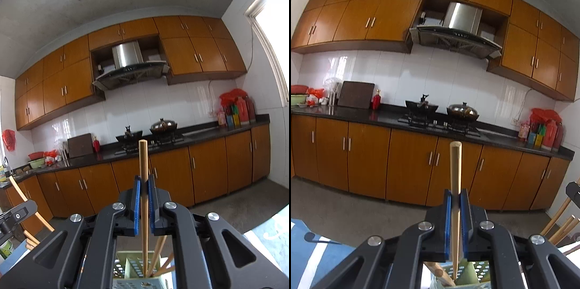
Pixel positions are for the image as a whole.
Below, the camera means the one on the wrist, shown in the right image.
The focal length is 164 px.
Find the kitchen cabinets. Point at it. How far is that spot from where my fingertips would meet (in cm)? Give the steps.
Where the fingertips would meet: pixel (455, 196), depth ≈ 13.1 cm
Kitchen cabinets: pixel (408, 164), depth ≈ 128.9 cm
Forward = object depth - fingertip depth = 128.9 - 13.1 = 115.8 cm
Right of the fingertips ≈ -38.2 cm
Down from the fingertips ≈ 4.9 cm
Total distance = √(forward² + right² + down²) = √(115.8² + (-38.2)² + 4.9²) = 122.0 cm
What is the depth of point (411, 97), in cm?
164.0
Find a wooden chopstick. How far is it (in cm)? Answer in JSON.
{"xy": [455, 193], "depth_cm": 11.4}
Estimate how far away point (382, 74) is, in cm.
150.9
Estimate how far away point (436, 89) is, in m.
1.66
